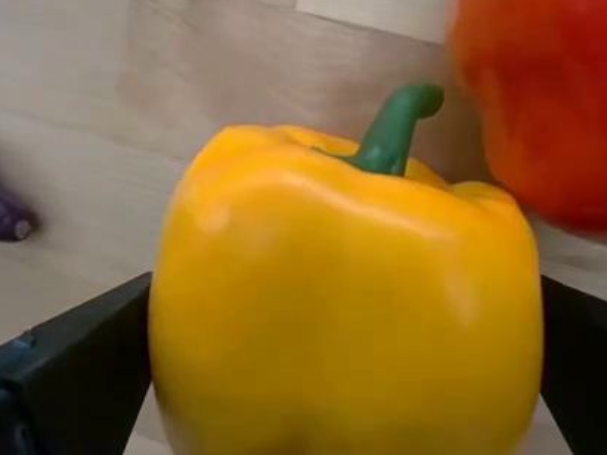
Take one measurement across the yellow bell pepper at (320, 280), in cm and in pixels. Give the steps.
Real span ≈ 6.4 cm
Opposite edges: (152, 280), (539, 280)
Span in the image = 539 - 152 = 387 px
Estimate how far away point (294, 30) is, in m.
0.13
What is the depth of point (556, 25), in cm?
7.4
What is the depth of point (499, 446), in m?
0.07
